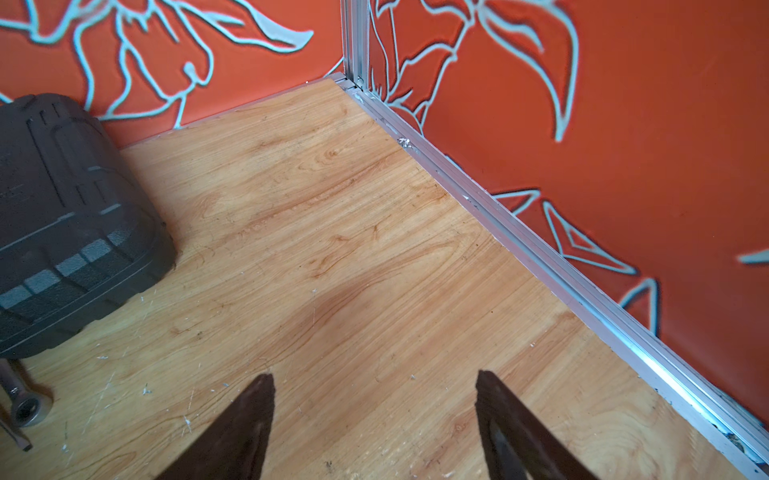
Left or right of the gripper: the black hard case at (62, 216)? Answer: Left
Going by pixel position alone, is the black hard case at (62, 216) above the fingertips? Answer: Yes
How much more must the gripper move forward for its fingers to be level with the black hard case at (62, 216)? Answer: About 126 mm
